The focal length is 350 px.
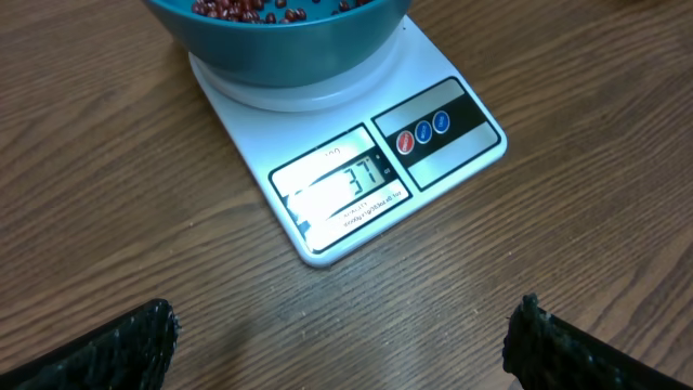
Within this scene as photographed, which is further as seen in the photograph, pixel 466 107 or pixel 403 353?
pixel 466 107

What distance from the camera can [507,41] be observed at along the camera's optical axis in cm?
27.6

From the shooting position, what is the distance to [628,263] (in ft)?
0.699

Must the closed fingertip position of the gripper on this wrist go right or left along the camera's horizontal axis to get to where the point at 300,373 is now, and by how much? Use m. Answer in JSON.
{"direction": "left", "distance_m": 0.024}

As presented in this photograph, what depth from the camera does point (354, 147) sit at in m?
0.213

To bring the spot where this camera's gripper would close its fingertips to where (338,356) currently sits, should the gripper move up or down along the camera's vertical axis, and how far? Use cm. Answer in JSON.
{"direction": "down", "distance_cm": 5.3}

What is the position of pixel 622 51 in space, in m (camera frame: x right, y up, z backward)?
(0.218, 0.115, -0.276)

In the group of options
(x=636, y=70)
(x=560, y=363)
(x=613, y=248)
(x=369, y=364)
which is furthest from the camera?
(x=636, y=70)

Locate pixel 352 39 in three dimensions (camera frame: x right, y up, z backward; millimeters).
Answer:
(2, 73, -163)

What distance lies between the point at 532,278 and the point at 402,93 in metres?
0.138

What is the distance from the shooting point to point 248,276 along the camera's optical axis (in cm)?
20.3

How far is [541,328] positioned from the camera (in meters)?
0.081

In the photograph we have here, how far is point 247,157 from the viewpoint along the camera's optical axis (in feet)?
0.681

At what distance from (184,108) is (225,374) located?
17.3 centimetres

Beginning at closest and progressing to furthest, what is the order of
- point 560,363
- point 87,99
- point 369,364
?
point 560,363 < point 369,364 < point 87,99

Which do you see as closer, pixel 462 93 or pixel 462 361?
pixel 462 361

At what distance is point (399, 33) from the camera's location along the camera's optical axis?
228 millimetres

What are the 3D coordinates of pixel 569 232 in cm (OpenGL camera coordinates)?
(13.9, -2.3, -21.9)

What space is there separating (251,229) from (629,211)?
24.2 cm

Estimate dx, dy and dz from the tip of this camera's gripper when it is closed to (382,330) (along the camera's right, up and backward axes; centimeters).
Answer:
(2.1, -4.1, -9.9)

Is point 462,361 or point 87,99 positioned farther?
point 87,99

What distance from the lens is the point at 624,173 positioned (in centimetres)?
23.6

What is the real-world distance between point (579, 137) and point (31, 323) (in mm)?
358

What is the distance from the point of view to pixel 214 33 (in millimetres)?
146

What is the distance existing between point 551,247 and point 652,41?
0.208 metres

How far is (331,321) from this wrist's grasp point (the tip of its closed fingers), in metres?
0.107

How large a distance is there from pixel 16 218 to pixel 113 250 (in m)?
0.065
